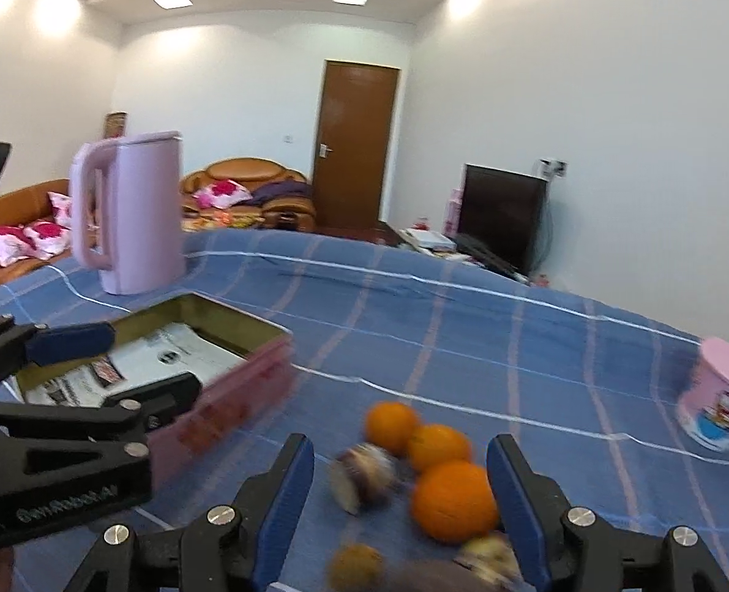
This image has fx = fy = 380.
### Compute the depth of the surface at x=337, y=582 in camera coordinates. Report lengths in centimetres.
Approximately 13.2 centimetres.

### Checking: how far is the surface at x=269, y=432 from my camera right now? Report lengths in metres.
0.242 metres, roughly.

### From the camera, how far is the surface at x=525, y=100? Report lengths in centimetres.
The camera is 174.7 centimetres from the surface at x=525, y=100.

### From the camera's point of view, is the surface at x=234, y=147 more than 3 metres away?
yes

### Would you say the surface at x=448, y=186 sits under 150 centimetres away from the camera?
no

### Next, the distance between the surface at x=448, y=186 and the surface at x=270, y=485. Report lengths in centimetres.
Somewhere around 291.6 centimetres.

